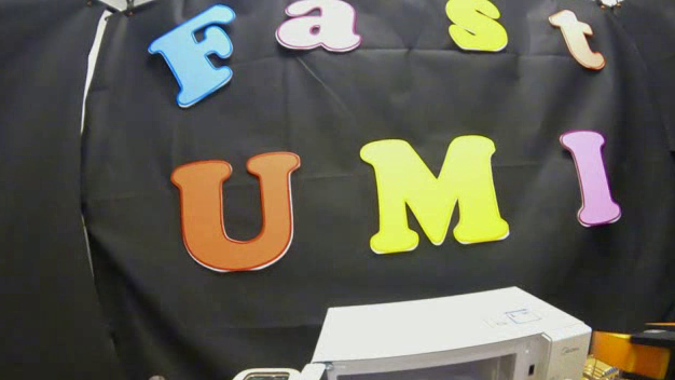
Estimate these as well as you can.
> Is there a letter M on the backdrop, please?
Yes, there is a letter M on the backdrop.
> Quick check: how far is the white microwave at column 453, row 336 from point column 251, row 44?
about 0.844 m
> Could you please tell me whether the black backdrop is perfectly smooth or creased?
Slightly creased
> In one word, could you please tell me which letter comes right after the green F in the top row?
Lowercase "a", though the F is blue.
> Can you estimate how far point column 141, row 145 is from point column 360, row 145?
about 0.527 m
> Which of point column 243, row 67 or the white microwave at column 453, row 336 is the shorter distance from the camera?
the white microwave at column 453, row 336
